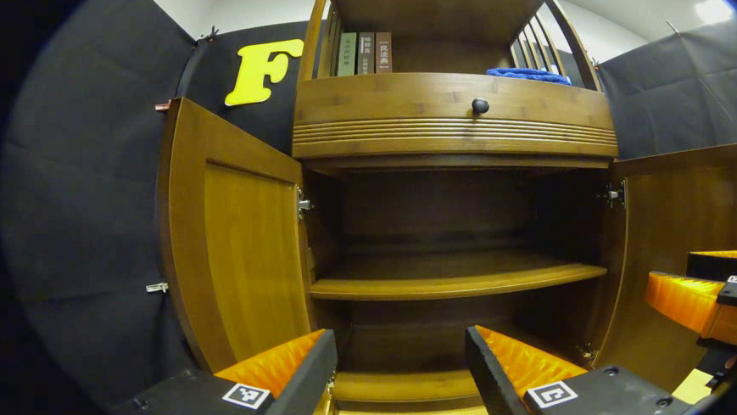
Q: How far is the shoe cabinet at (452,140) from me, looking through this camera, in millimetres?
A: Roughly 373 mm.
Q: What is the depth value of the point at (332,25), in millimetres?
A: Roughly 551 mm.
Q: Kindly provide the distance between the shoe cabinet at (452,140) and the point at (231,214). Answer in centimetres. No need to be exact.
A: Roughly 32 cm.
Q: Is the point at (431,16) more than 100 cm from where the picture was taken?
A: No.
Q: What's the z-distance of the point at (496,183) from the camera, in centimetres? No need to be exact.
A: Roughly 73 cm.
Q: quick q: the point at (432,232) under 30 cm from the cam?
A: No.
